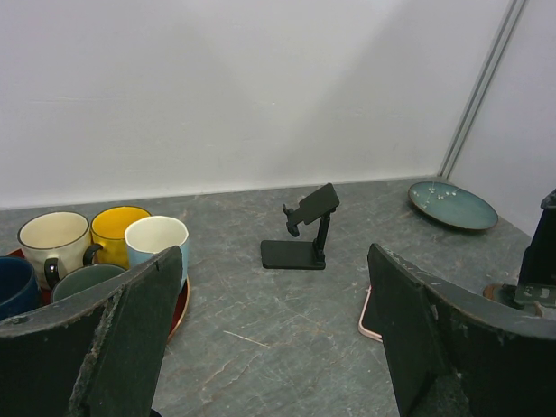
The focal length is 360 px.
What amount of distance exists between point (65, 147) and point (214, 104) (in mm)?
298

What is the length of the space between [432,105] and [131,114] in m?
0.745

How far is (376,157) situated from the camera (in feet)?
3.164

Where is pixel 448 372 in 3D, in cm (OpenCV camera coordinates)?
(3.9, 3.7, 8.0)

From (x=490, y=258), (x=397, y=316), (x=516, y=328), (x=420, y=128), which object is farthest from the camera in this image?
(x=420, y=128)

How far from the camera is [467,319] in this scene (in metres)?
0.073

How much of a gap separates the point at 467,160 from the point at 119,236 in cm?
94.4

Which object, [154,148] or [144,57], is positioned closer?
[144,57]

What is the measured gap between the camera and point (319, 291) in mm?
591

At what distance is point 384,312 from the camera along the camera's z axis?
127 millimetres

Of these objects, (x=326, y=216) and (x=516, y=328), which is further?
(x=326, y=216)

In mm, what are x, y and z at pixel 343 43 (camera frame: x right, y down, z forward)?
(140, -354, 756)

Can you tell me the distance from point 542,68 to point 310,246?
698 mm

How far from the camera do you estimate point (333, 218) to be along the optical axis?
0.780m

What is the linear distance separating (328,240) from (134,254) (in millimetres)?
386

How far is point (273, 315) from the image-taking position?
53.5 cm

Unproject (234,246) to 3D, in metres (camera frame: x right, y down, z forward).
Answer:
(-0.081, 0.071, 0.658)

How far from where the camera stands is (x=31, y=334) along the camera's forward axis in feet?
0.198

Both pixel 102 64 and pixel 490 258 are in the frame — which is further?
pixel 490 258

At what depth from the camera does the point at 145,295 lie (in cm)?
10.9

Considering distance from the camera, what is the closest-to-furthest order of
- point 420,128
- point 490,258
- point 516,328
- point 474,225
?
point 516,328 → point 490,258 → point 474,225 → point 420,128

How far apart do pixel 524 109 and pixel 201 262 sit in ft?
2.778

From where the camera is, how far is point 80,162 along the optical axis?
0.698m
